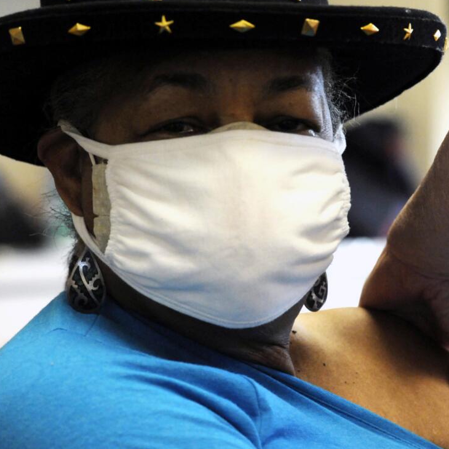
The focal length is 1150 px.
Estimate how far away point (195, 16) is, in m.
0.620
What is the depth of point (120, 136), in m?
0.667
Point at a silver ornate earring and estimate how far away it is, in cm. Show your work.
Pixel: (85, 284)
Endpoints: (85, 248), (86, 312)
Size in the image = sqrt((86 - 85)^2 + (312 - 248)^2) = 64 px
Physical size ≈ 3.8 cm
Depth = focal length * physical size / size in the image = 1150 * 3.8 / 64 = 68.3 cm
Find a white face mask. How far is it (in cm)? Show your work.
Pixel: (218, 218)
Endpoints: (72, 216), (347, 222)
Size in the image = sqrt((347 - 72)^2 + (222 - 216)^2) = 275 px
Physical size ≈ 15.6 cm
Depth = focal length * physical size / size in the image = 1150 * 15.6 / 275 = 65.2 cm
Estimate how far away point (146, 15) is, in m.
0.616
